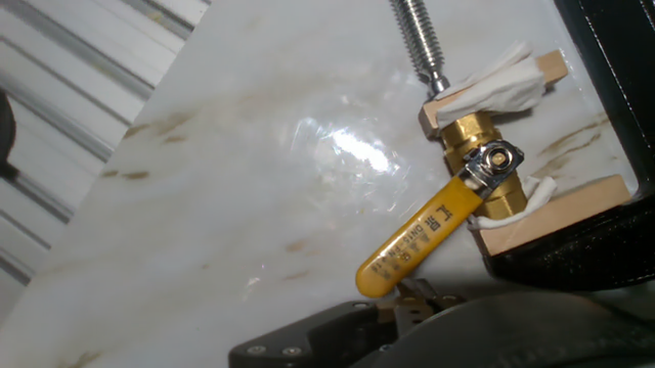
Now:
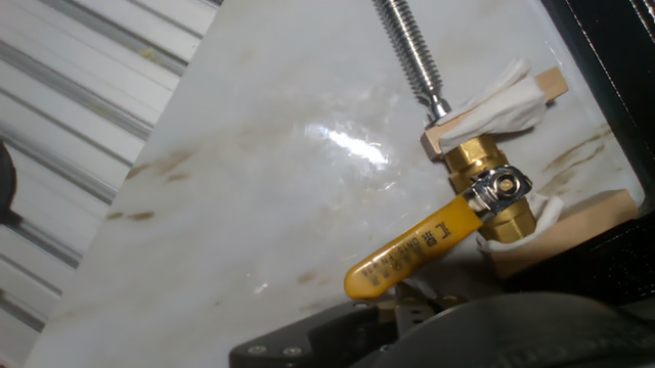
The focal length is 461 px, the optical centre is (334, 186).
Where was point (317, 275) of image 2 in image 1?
[306, 245]
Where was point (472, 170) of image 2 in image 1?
[466, 146]
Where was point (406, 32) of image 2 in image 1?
[412, 7]
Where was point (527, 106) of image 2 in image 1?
[526, 86]
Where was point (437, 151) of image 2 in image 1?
[434, 126]
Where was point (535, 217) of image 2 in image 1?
[527, 196]
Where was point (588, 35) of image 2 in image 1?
[591, 22]
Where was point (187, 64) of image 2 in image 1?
[193, 29]
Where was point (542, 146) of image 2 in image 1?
[539, 131]
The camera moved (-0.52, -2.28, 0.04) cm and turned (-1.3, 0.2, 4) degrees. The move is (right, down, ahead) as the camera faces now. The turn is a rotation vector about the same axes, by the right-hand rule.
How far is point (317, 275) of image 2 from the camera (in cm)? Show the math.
In image 1: (306, 245)
Lens distortion: small
With the camera's turn undone = (306, 245) rotated by (1.3, -0.2, -4) degrees = (308, 236)
Shift in y = 236 - 275 = -39 px
Pixels from centre = 236 - 186 = 50 px
Depth = (focal length * move down - pixels from centre * move ahead) / shift = (461 * (-2.28) - 50 * 0.04) / (-39) = (-1051.08 - 2) / (-39) = -1053.08 / (-39) = 27.0 cm
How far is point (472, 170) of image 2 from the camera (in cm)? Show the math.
In image 1: (466, 146)
Lens distortion: small
With the camera's turn undone = (466, 146) rotated by (1.3, -0.2, -4) degrees = (461, 126)
Shift in y = 126 - 170 = -44 px
Pixels from centre = 126 - 186 = -60 px
Depth = (focal length * move down - pixels from centre * move ahead) / shift = (461 * (-2.28) - (-60) * 0.04) / (-44) = (-1051.08 - (-2.4)) / (-44) = -1048.68 / (-44) = 23.8 cm
